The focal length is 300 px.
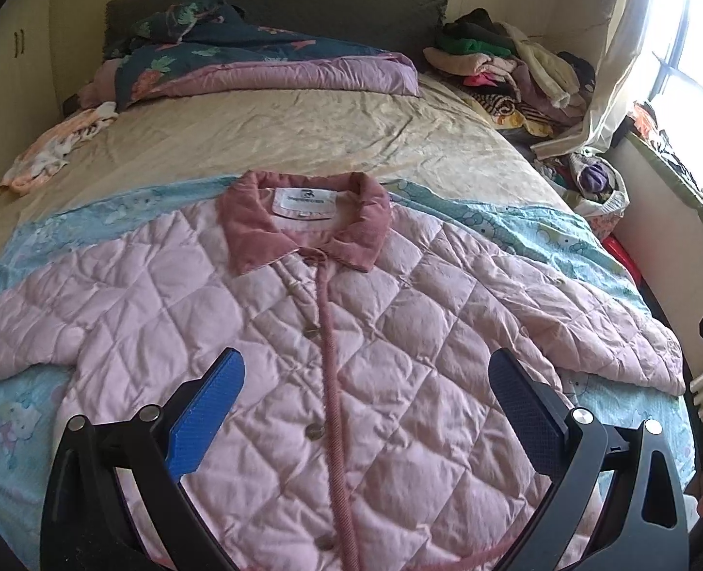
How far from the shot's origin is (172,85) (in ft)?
2.441

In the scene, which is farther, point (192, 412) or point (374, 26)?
point (374, 26)

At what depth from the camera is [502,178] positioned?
0.631 meters

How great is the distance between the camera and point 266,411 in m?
0.242

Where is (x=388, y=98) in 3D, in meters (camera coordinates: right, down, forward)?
(0.121, -0.643, 0.881)

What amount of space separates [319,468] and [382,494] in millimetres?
57

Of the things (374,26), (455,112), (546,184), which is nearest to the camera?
(546,184)

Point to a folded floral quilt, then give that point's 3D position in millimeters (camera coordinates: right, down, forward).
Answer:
[248,64], at (-371, -763, 787)

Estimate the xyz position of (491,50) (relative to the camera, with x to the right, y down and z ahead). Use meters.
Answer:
(0.697, -1.186, 1.035)

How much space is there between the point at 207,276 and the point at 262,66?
2.956 feet

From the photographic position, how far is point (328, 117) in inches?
28.28

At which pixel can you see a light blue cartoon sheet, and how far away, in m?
[549, 233], 0.490 m

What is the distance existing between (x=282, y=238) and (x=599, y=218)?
56.16 inches

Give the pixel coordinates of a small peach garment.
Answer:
(59,151)

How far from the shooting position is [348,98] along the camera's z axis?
84.3 centimetres

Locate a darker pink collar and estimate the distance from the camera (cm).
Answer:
(255,235), 35.3 cm

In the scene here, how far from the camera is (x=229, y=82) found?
793 mm

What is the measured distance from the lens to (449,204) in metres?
0.476

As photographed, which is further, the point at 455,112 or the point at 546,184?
the point at 455,112

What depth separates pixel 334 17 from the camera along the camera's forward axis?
1148 millimetres

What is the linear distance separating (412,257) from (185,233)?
0.299 meters

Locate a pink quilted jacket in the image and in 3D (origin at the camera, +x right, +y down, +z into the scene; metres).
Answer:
[278,330], at (-0.074, 0.046, 0.293)
